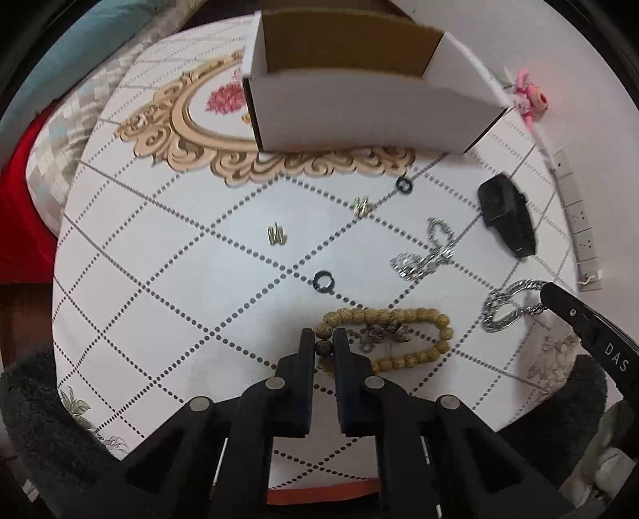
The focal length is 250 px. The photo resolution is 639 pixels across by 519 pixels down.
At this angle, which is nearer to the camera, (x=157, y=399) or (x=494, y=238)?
(x=157, y=399)

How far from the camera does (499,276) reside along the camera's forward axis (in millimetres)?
161

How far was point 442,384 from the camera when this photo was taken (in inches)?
5.69

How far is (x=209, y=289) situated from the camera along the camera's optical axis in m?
0.143

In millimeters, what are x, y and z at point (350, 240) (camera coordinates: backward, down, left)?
(-155, -20, -18)

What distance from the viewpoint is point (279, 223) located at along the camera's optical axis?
0.153 metres

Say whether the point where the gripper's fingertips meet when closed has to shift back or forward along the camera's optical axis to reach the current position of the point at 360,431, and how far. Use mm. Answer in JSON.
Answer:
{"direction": "back", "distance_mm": 69}

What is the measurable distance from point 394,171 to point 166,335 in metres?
0.198

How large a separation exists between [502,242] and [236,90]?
0.894ft

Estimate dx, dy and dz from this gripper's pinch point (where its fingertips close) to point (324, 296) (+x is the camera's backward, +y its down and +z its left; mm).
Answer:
(-18, -20, -2)

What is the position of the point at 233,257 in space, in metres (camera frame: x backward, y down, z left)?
(-0.148, -0.009, 0.056)

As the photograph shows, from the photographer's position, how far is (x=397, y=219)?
160mm

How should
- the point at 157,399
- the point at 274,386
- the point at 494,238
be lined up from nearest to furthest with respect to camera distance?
the point at 274,386 → the point at 157,399 → the point at 494,238

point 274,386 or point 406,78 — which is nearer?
point 274,386

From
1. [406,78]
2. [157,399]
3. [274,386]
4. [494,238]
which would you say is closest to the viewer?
[274,386]

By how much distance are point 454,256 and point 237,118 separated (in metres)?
0.202

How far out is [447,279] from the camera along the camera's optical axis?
0.513ft

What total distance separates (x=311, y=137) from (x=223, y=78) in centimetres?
13.8

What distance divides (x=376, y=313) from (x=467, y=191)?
0.427 ft

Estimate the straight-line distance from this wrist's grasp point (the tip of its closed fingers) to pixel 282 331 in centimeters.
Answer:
2.6

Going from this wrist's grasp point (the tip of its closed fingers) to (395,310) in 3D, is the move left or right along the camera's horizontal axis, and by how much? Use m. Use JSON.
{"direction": "right", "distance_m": 0.047}

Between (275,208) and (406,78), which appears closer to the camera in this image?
(406,78)

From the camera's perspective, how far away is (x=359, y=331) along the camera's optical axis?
14.6cm

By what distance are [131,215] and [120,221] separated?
0.045 feet

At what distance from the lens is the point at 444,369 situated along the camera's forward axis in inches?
5.75

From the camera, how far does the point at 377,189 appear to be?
0.162 meters

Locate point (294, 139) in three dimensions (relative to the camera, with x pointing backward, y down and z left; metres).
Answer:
(-0.151, -0.091, 0.019)
